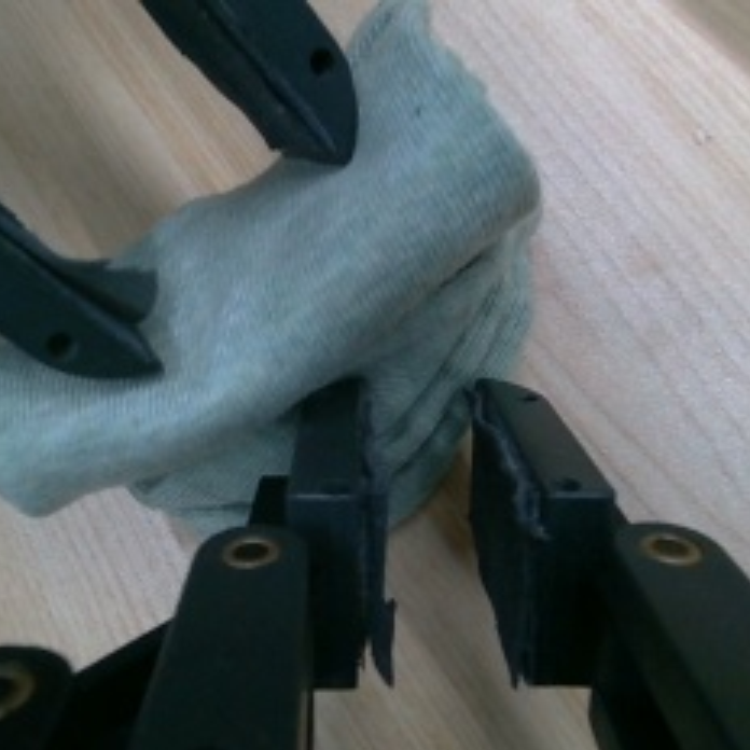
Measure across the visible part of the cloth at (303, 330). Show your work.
Actual span ≈ 6.3 cm
Opposite edges: (108, 487), (525, 153)
Apparent span = √((525 − 108)² + (487 − 153)²) = 534 px
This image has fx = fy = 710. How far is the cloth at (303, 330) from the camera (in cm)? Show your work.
Depth = focal length × actual span / apparent span = 710 × 6.3 / 534 = 8.4 cm
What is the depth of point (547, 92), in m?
0.13
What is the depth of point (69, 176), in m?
0.14
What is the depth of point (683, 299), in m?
0.12
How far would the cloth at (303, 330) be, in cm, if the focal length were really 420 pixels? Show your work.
Depth = focal length × actual span / apparent span = 420 × 6.3 / 534 = 5.0 cm
